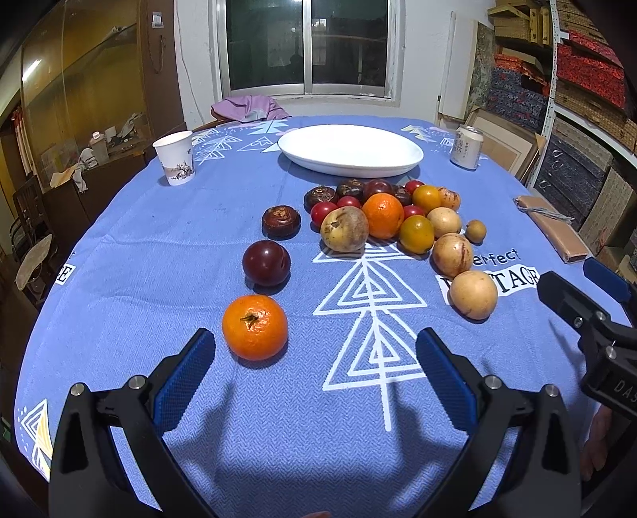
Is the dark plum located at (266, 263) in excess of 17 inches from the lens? No
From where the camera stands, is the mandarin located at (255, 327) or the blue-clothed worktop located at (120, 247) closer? the mandarin
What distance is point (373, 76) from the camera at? Point (373, 76) sits about 124.3 centimeters away.
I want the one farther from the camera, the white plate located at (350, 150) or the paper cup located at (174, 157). It would be the white plate.
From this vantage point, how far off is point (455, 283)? Depth: 18.6 centimeters.
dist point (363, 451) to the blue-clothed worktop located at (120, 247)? Approximately 33.8 centimeters.
